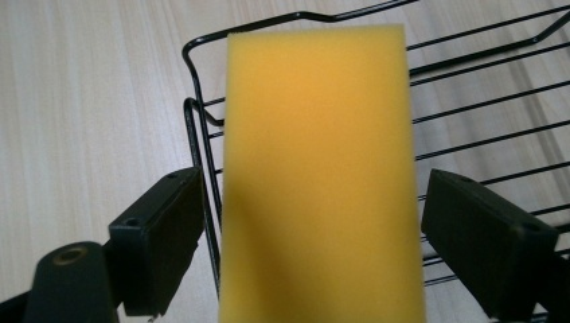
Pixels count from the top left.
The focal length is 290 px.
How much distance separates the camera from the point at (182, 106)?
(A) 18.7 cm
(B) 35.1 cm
(A)
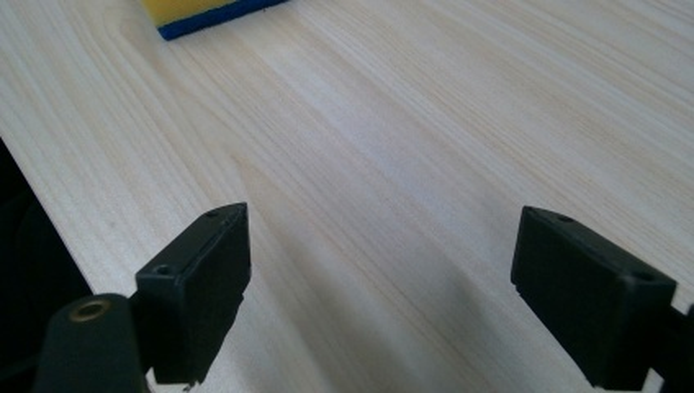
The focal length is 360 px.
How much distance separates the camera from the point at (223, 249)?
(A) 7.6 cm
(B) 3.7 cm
(A)
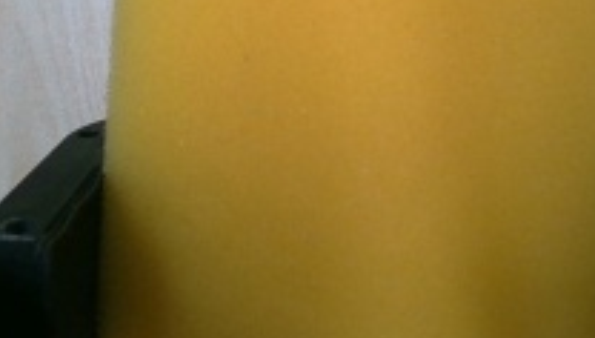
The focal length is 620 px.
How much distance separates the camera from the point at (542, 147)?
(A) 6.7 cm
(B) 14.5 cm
(A)
